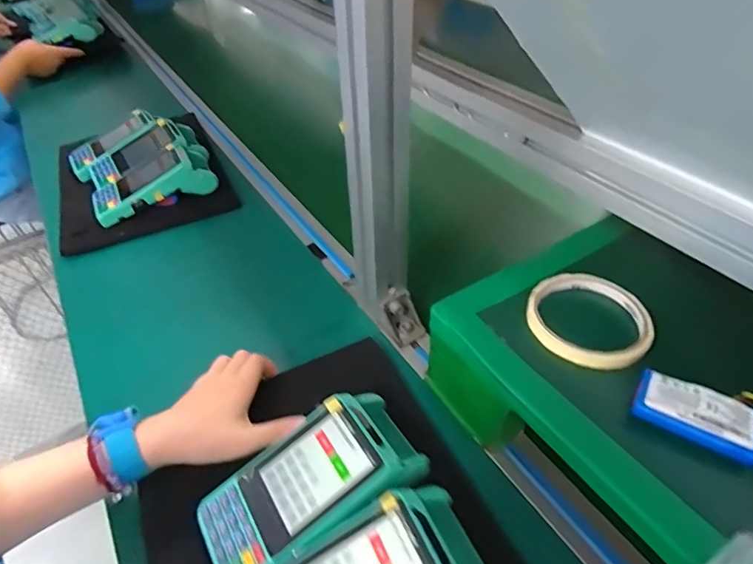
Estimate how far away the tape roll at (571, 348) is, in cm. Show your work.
Edge pixels: (526, 323), (654, 323)
True size ≈ 10.2 cm
Size in pixels = 654 - 526 = 128 px
Focal length ≈ 480 px
Depth = focal length * true size / size in pixels = 480 * 10.2 / 128 = 38.2 cm
